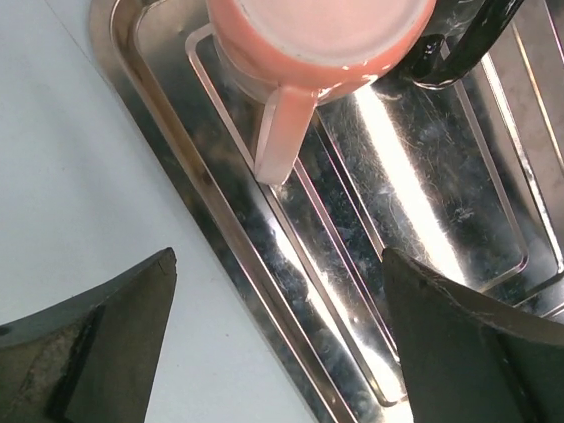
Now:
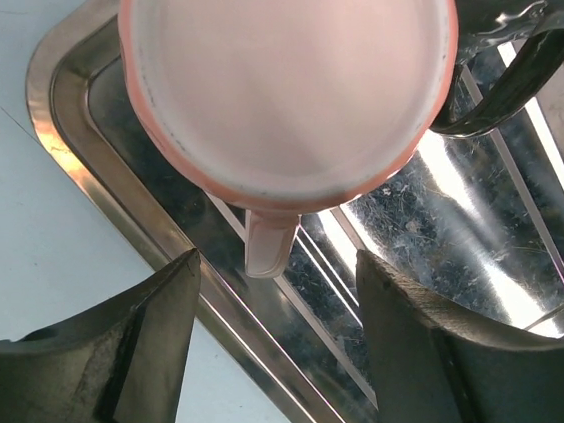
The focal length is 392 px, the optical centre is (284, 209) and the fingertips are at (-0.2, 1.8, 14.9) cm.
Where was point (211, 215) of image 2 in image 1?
[225, 142]
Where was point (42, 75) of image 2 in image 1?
out of view
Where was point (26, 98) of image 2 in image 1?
[88, 21]
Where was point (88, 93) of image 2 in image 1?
[140, 22]
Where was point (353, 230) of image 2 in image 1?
[344, 173]
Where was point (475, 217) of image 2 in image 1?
[447, 175]
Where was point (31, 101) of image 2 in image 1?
[93, 23]
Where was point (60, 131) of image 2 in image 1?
[115, 52]
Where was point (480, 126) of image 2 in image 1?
[451, 76]
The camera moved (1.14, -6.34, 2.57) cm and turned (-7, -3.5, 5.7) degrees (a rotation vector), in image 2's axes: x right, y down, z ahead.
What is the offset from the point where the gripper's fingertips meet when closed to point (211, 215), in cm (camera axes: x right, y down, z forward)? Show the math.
In image 1: (225, 142)
Lens distortion: small
With the camera's turn undone = (225, 142) rotated by (7, 3.5, -5.7) degrees = (239, 97)
Disparity in y = 97 − 215 = -118 px
Pixels from centre = 97 − 209 = -112 px
Depth = (focal length × move down − pixels from centre × move ahead) / disparity = (392 × (-6.34) − (-112) × 2.57) / (-118) = (-2485.28 − (-287.84)) / (-118) = -2197.44 / (-118) = 18.6 cm
Right of the camera = (x − centre x) × depth / focal length = (211 − 284) × 18.6 / 392 = -3.5 cm
Down from the camera = (y − centre y) × depth / focal length = (215 − 209) × 18.6 / 392 = 0.3 cm
From the fingertips = (right, down, depth) − fingertips = (-3.5, 0.3, 18.6) − (-0.2, 1.8, 14.9) = (-3.3, -1.5, 3.7) cm
Between the fingers? no
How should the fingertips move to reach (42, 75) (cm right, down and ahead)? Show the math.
In image 1: out of view, so can't triangulate
Estimated depth ≈ 15.8 cm
Right of the camera ≈ -9.9 cm
Down from the camera ≈ -5.5 cm
From the fingertips = (right, down, depth) − fingertips = (-9.9, -5.5, 15.8) − (-0.2, 1.8, 14.9) = (-9.7, -7.3, 0.9) cm
Between the fingers? no
